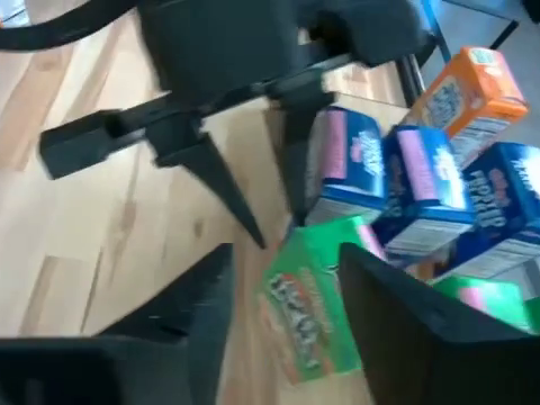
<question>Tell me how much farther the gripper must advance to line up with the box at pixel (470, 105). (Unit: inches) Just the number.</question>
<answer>8.7</answer>
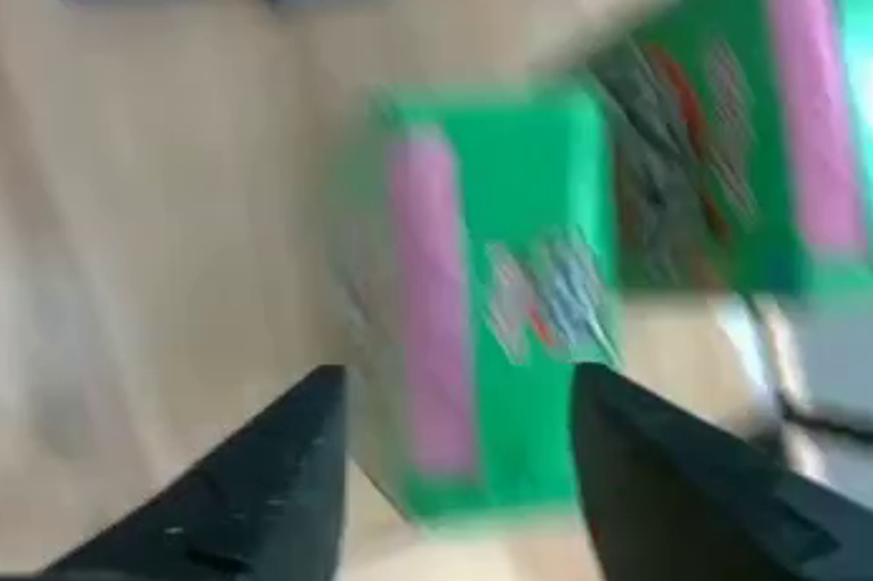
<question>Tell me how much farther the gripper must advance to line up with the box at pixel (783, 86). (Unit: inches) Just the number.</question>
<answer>2.3</answer>
